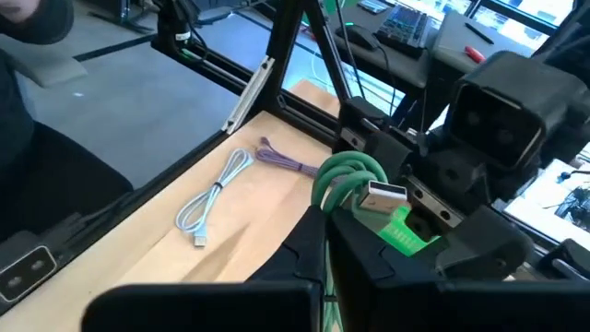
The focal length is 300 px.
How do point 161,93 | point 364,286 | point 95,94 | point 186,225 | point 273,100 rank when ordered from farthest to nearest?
1. point 161,93
2. point 95,94
3. point 273,100
4. point 186,225
5. point 364,286

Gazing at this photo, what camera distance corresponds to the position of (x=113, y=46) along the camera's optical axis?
197.7cm

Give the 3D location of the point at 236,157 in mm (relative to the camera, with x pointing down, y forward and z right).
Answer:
(-15, 483, -104)

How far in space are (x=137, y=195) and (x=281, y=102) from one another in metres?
0.310

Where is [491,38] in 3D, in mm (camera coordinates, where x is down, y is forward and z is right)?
(-422, 974, 626)

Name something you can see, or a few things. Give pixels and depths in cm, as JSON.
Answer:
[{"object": "plug", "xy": [383, 195], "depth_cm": 9.6}]

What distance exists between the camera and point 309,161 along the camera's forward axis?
53.0 centimetres

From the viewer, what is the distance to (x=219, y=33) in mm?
2617

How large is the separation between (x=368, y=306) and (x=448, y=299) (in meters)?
0.029

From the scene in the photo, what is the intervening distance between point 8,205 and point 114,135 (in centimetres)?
104.1

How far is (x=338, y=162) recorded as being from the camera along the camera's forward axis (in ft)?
0.366

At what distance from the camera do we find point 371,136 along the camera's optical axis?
0.640 feet

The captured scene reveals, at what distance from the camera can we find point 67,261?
1.007ft

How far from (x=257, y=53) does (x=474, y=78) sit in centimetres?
262.2

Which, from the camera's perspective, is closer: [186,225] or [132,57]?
[186,225]

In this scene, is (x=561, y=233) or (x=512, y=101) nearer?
(x=512, y=101)

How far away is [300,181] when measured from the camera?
492 mm

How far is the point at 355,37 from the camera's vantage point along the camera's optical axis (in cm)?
80.9
